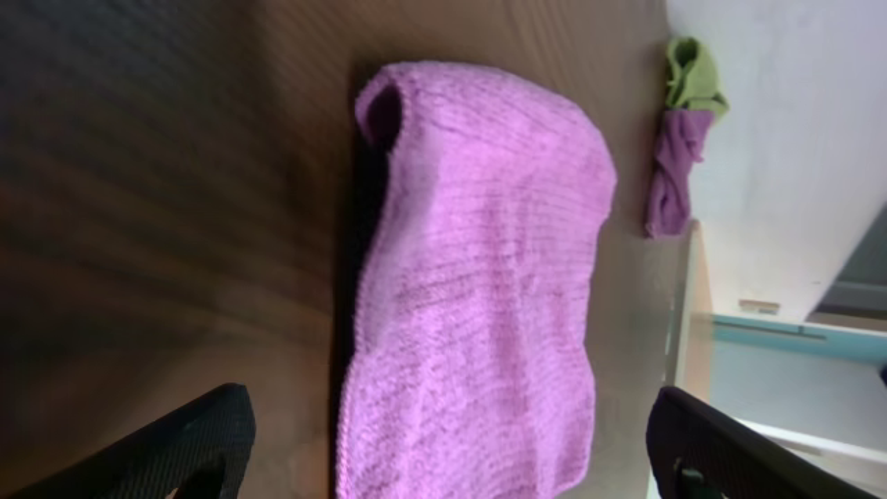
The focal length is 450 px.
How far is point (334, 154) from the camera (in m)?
0.147
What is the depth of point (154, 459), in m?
0.066
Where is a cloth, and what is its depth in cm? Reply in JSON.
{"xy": [682, 132], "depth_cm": 59.6}
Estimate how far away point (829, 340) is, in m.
2.217
